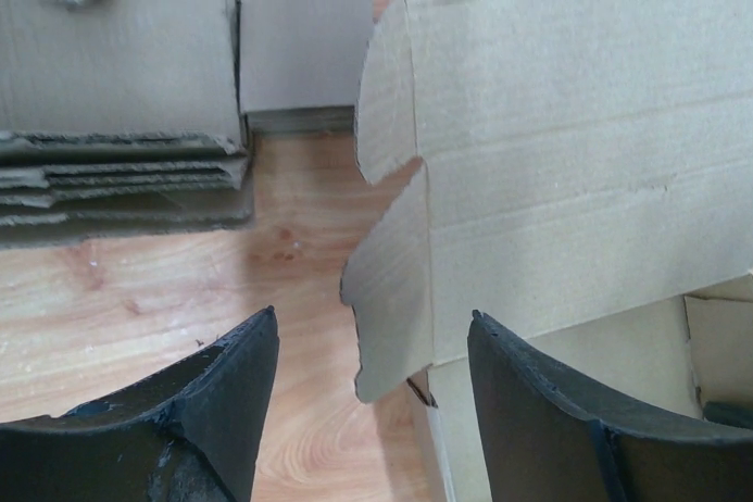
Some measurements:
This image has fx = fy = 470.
- the paper box at x=611, y=124 lateral offset from jaws: 85 millimetres to the right
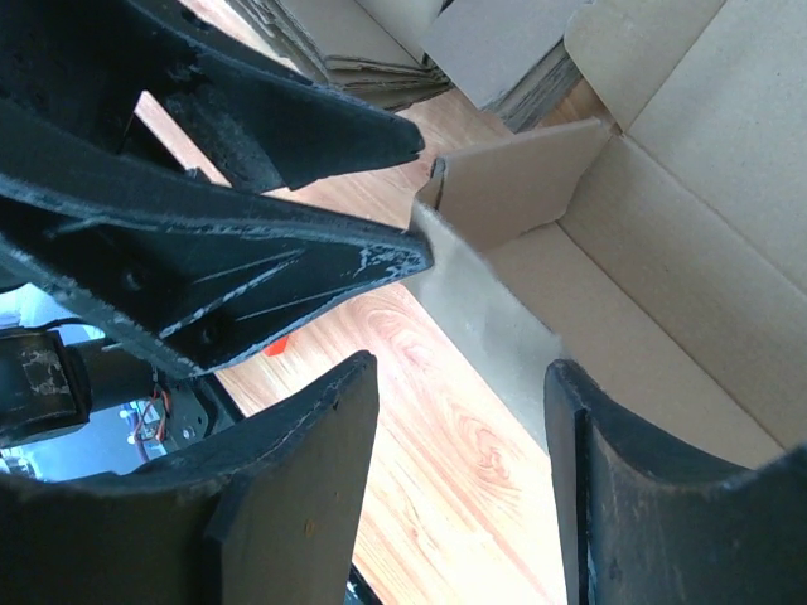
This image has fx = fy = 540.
- the box at x=752, y=245 lateral offset from jaws: 112 millimetres to the right
